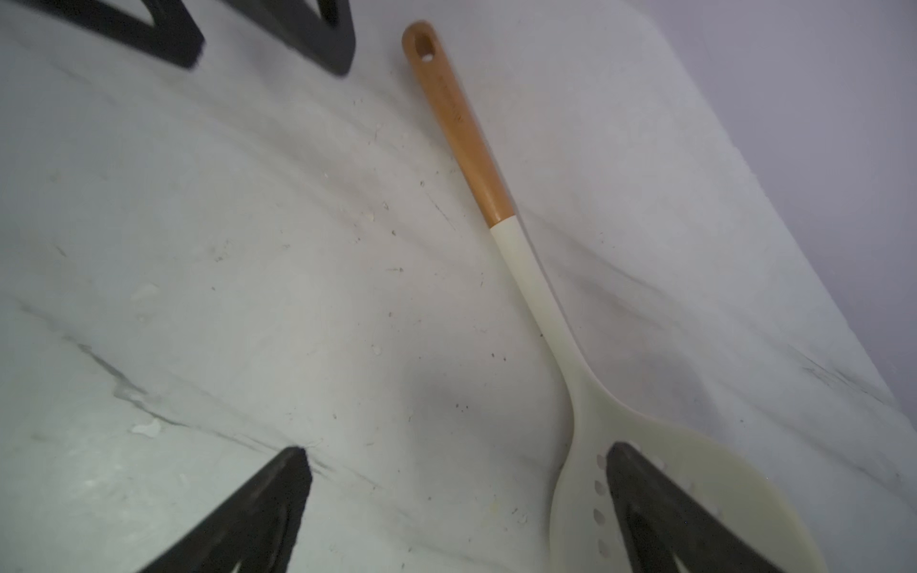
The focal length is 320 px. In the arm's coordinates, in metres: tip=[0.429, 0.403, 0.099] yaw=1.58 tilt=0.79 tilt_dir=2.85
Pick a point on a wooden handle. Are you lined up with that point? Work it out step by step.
Wooden handle: at (425, 52)
Where the gripper would land if it went straight down: (412, 428)
Gap right in the image ≈ -0.005 m (as if seen from straight overhead; perspective puts the point's pixel right of the landing spot)
Gap up in the image ≈ 0.201 m
Image right, in the arm's axes = (cos(yaw), sin(yaw)) = (cos(1.58), sin(1.58)) = (-0.009, 1.000)
Image up, in the arm's axes = (-sin(yaw), cos(yaw)) = (-1.000, -0.009)
Move = gap right × image right + gap up × image up = -0.005 × (-0.009, 1.000) + 0.201 × (-1.000, -0.009) = (-0.201, -0.007) m
New position = tip + move = (0.429, 0.403) + (-0.201, -0.007) = (0.228, 0.396) m
Distance to move = √((-0.201)² + (-0.007)²) = 0.201 m
Lined up (within 0.02 m)? 0.201 ≥ 0.02, so no
